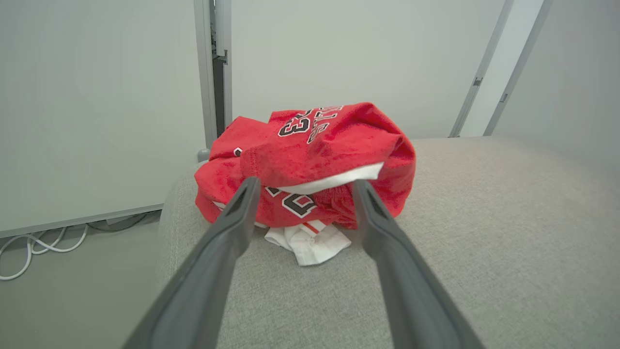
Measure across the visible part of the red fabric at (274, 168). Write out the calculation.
True size ≈ 21.3 cm
Edges: (196, 171), (415, 163)
Size in pixels = √((415 - 196)² + (171 - 163)²) = 219 px
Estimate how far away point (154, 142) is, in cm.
60.0
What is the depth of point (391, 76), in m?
0.799
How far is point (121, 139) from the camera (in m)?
0.564
